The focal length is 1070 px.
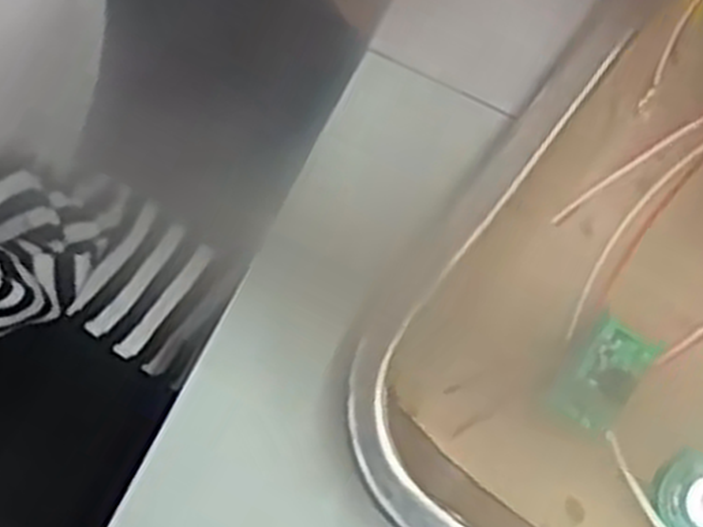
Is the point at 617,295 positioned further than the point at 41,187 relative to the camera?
No

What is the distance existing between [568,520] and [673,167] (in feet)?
0.339

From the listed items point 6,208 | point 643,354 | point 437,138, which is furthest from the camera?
point 6,208

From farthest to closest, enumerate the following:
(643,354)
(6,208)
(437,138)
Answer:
(6,208)
(437,138)
(643,354)

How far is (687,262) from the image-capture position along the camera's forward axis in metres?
0.299

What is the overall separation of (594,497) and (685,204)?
0.284 feet

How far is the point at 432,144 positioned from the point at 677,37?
80mm

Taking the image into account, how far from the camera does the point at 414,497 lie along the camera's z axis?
0.912 feet

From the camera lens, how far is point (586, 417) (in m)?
0.284

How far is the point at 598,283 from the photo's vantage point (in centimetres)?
30.2

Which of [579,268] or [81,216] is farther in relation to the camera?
[81,216]

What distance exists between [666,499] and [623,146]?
9.8 cm

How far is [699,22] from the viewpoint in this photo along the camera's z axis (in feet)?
1.001

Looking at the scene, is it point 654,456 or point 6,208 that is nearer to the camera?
point 654,456

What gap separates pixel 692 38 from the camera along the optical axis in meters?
0.306

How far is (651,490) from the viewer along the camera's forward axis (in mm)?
286

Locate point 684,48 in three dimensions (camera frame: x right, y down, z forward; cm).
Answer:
(9.8, -6.3, 30.7)

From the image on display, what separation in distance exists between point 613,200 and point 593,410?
0.201 ft

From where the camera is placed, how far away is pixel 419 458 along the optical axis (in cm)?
29.2

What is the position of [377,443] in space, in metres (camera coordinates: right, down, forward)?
(0.007, 0.046, 0.277)

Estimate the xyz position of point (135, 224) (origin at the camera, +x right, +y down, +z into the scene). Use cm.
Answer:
(-8.8, -1.6, 44.7)

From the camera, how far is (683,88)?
1.012ft
